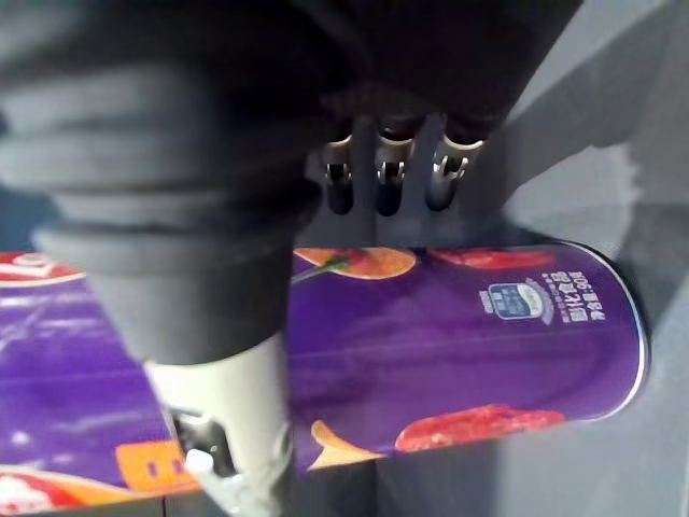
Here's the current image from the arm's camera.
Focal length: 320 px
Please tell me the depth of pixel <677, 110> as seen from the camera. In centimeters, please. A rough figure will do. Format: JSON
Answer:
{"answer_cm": 11}
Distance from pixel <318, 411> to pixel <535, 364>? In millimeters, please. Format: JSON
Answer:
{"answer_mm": 74}
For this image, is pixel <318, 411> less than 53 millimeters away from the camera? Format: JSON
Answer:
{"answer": false}
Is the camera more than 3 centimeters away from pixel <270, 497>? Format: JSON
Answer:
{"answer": true}
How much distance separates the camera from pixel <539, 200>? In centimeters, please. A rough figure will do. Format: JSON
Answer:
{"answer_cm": 17}
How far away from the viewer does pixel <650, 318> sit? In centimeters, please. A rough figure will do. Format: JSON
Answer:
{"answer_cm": 12}
